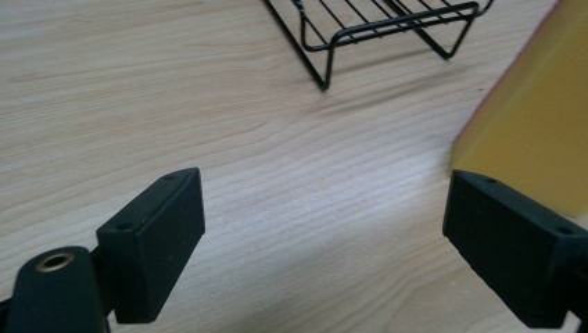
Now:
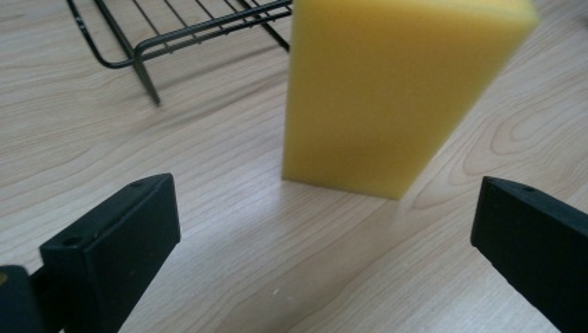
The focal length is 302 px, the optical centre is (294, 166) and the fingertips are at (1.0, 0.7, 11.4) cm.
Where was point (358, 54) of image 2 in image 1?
out of view
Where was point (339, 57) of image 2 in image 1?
out of view
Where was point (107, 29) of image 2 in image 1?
[271, 19]
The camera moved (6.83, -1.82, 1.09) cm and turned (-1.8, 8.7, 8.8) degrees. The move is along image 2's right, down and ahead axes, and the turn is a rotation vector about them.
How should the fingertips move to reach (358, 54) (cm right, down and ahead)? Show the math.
Same point in image 1: out of view, so can't triangulate
Depth ≈ 9.8 cm
Right of the camera = (x − centre x) × depth ÷ focal length = (358 − 294) × 9.8 ÷ 302 = 2.1 cm
Down from the camera = (y − centre y) × depth ÷ focal length = (54 − 166) × 9.8 ÷ 302 = -3.6 cm
From the fingertips = (right, down, depth) − fingertips = (2.1, -3.6, 9.8) − (1.0, 0.7, 11.4) = (1.1, -4.3, -1.6) cm
Between the fingers? no
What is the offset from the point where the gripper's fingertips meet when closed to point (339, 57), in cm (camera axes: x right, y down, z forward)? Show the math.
Same point in image 1: out of view, so can't triangulate
Depth ≈ 10.0 cm
Right of the camera = (x − centre x) × depth ÷ focal length = (339 − 294) × 10.0 ÷ 302 = 1.5 cm
Down from the camera = (y − centre y) × depth ÷ focal length = (57 − 166) × 10.0 ÷ 302 = -3.6 cm
From the fingertips = (right, down, depth) − fingertips = (1.5, -3.6, 10.0) − (1.0, 0.7, 11.4) = (0.5, -4.3, -1.4) cm
Between the fingers? no
